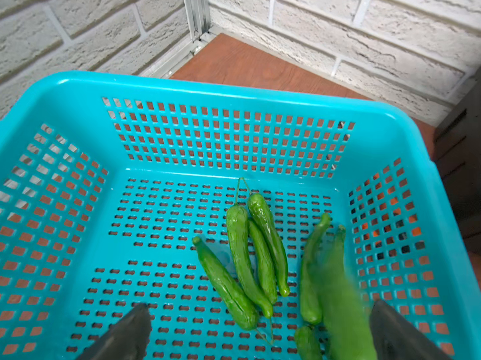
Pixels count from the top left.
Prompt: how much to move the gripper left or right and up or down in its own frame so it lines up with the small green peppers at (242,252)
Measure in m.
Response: It's 0.020 metres left and 0.071 metres down in the gripper's frame.

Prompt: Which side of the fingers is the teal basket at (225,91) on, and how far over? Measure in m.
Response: About 0.035 metres left.

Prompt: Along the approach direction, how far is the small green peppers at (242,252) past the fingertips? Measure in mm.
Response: 106 millimetres from the fingertips.

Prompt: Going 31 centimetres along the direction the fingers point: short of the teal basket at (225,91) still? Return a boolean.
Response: false

